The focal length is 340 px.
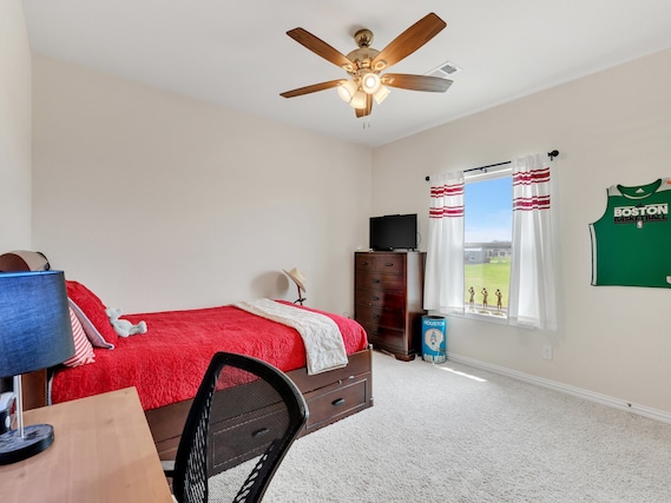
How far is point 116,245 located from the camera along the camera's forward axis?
294 centimetres

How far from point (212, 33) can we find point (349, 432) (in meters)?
2.91

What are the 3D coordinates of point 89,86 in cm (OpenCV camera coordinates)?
(-206, -138, 283)

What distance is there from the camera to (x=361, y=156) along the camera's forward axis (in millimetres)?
4841

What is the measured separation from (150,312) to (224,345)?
1.41m

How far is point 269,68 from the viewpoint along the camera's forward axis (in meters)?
2.82

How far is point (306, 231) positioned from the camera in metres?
4.24

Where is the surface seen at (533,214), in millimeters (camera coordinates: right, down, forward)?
(1801, -332, 3138)

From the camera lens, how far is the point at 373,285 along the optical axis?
4.27m

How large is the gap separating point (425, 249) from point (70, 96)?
3.75 metres

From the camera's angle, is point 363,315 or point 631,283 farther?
point 363,315

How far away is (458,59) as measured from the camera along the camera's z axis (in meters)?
2.67

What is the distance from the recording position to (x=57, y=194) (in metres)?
2.69

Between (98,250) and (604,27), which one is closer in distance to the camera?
(604,27)

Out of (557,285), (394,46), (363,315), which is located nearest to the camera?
(394,46)

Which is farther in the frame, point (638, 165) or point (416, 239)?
point (416, 239)

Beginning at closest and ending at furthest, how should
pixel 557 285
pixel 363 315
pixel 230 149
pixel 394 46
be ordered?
1. pixel 394 46
2. pixel 557 285
3. pixel 230 149
4. pixel 363 315

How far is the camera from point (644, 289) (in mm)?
2639

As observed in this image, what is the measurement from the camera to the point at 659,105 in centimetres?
256

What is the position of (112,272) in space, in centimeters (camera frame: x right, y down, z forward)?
(-191, 18, 292)

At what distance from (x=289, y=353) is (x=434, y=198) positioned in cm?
258

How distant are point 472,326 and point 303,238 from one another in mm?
2166

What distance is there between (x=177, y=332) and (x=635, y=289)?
3441 mm
